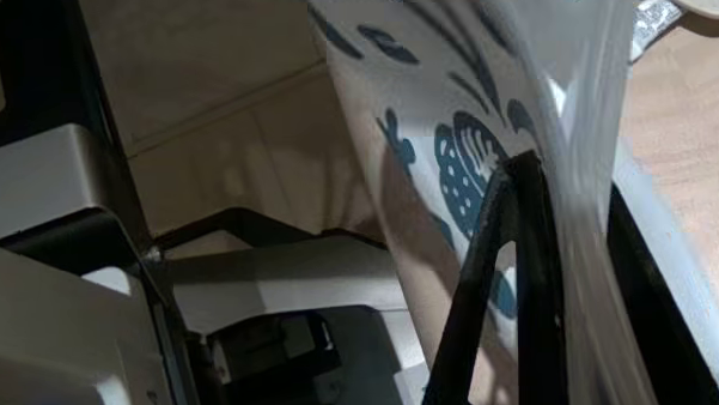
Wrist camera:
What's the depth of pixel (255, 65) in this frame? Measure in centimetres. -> 119.5
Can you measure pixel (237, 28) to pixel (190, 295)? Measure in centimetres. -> 52.0
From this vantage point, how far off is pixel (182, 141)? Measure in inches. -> 46.7
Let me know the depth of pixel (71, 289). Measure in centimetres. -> 35.6
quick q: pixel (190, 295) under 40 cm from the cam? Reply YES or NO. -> NO
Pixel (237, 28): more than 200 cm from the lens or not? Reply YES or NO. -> NO
